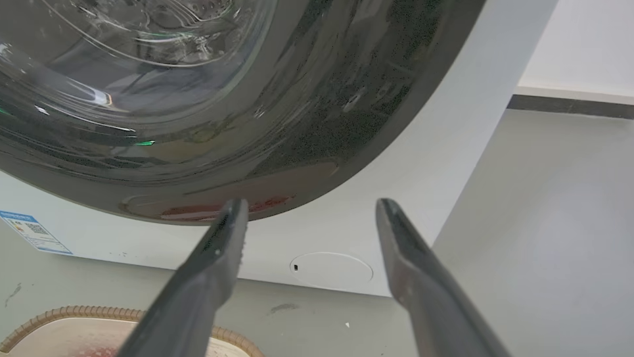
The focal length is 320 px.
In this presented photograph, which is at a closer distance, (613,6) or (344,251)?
(344,251)

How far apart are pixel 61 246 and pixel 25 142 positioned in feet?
0.933

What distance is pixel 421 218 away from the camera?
0.340m

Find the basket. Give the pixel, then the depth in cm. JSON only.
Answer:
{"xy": [58, 337], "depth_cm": 34.1}

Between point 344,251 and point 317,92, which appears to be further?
point 344,251

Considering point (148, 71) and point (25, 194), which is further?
point (25, 194)

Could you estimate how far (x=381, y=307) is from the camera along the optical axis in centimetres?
49.3

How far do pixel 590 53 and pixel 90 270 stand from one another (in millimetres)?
1143

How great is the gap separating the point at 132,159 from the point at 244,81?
13.9cm

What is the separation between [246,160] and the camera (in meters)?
0.268

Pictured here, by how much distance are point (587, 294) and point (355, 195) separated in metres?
0.459

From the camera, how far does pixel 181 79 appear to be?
11.19 inches

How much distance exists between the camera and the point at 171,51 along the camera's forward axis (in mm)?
292

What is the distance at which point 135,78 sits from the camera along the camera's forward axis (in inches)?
11.75

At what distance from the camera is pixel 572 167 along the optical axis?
28.14 inches

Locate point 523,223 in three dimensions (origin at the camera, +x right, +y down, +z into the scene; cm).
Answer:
(38.1, 8.4, 60.7)

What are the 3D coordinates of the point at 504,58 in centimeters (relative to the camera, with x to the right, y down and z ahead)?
(12.1, -7.8, 21.5)

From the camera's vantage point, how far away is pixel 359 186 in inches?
12.51
